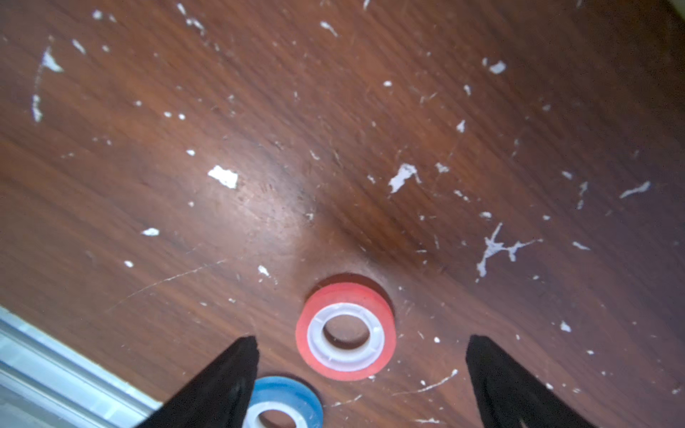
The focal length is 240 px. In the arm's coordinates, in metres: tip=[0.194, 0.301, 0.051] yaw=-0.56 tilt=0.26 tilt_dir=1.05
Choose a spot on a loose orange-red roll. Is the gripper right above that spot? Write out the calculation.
Loose orange-red roll: at (345, 331)
Spot straight below the gripper: (364, 311)
Gap right in the image ≈ -0.010 m
Gap up in the image ≈ -0.017 m
Image right, in the arm's axes = (cos(yaw), sin(yaw)) = (cos(-0.56), sin(-0.56)) = (0.847, -0.531)
Image up, in the arm's axes = (-sin(yaw), cos(yaw)) = (0.531, 0.847)
Move = gap right × image right + gap up × image up = -0.010 × (0.847, -0.531) + (-0.017) × (0.531, 0.847) = (-0.017, -0.009) m
Target = tip + move = (0.194, 0.301) + (-0.017, -0.009) = (0.177, 0.292) m
Distance to move = √((-0.017)² + (-0.009)²) = 0.019 m
Lined up (within 0.02 m)? 0.019 < 0.02, so yes
